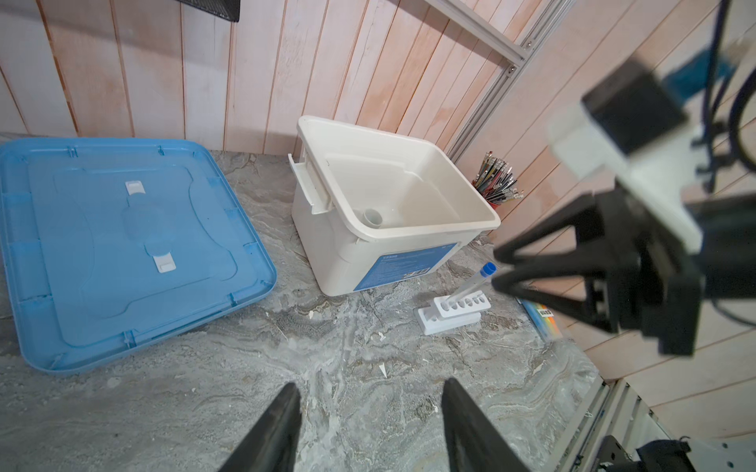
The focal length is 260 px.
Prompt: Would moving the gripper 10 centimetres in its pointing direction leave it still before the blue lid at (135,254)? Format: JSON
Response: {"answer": true}

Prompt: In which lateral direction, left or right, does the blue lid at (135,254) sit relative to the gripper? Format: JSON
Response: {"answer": "left"}

